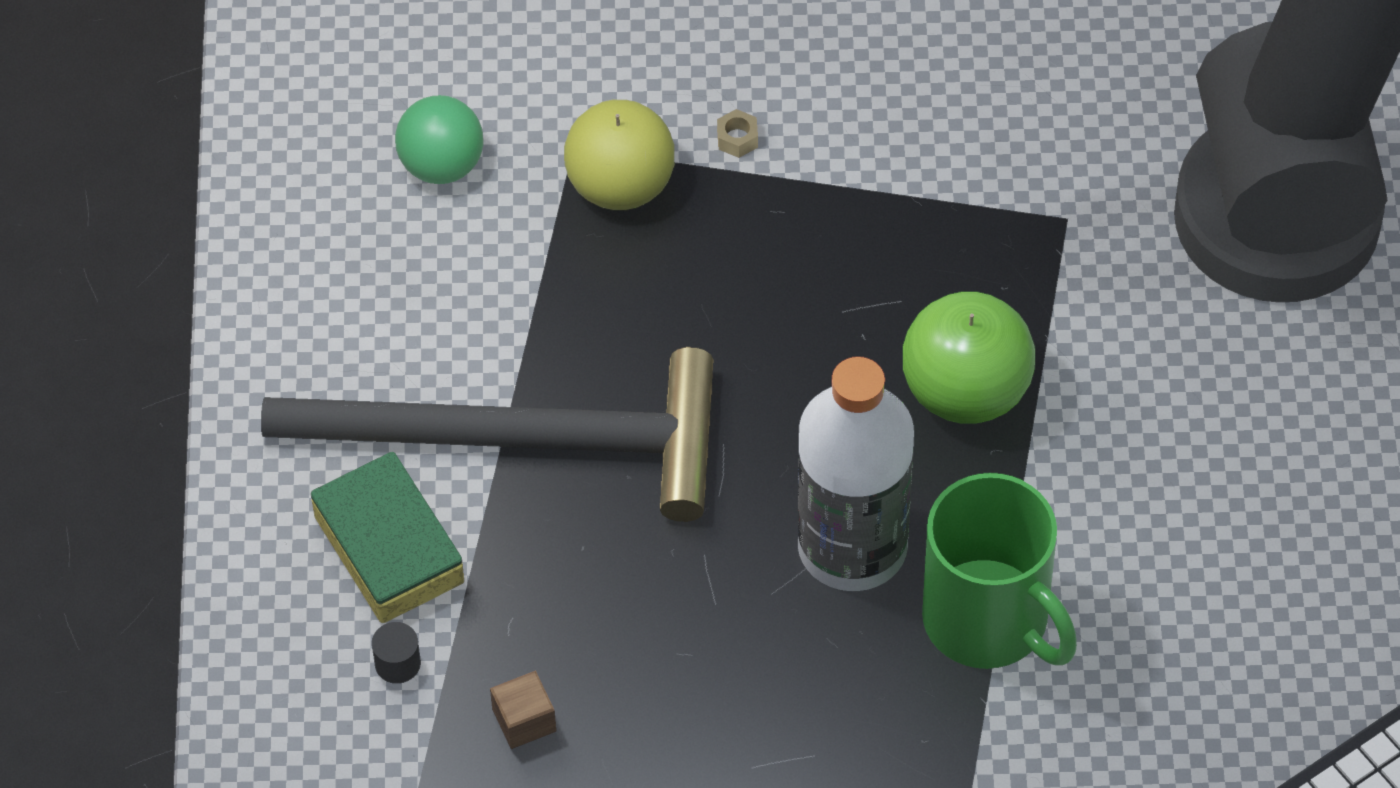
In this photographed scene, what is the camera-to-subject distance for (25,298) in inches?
148.64

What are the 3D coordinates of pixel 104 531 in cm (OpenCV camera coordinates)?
(-48.6, 11.2, 365.3)

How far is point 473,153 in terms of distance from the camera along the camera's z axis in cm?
285.1

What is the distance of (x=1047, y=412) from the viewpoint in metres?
2.783

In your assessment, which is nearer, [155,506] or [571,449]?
[571,449]

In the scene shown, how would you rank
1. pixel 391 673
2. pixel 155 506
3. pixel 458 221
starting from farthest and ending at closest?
1. pixel 155 506
2. pixel 458 221
3. pixel 391 673

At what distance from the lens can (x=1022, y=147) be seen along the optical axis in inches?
113.81

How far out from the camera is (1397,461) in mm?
2761

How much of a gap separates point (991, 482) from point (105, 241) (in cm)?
135.7

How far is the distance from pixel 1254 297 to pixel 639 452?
0.402 m

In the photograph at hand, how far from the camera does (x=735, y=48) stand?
2.936 metres

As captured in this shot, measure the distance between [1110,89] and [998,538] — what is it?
369 millimetres

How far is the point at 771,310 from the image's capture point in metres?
2.825

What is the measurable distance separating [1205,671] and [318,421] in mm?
564

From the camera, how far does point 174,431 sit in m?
3.703

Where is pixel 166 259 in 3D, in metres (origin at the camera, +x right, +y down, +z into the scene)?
(-0.452, -0.114, 3.795)

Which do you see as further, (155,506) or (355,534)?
(155,506)
